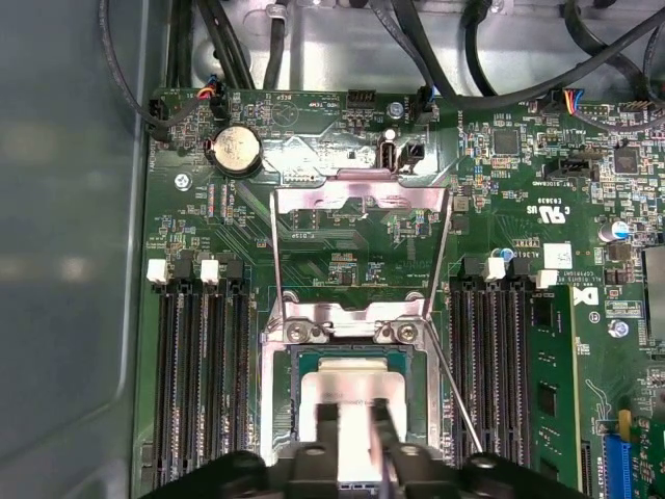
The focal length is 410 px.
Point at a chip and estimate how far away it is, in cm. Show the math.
Position in the image: (624, 155)
Endpoints: (626, 148), (626, 174)
Apparent size = 174 − 148 = 26 px
Physical size ≈ 1.3 cm
Distance from the camera = focal length × physical size / apparent size = 410 × 1.3 / 26 = 20.5 cm
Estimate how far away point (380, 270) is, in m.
0.181
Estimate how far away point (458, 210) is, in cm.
18.4
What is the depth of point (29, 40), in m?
0.110
